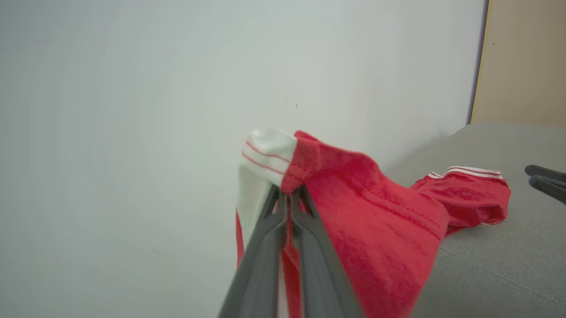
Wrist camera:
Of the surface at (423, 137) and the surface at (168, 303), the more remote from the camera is the surface at (423, 137).
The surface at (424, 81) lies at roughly 94.5 cm from the camera.
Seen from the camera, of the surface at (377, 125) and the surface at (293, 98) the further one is the surface at (377, 125).
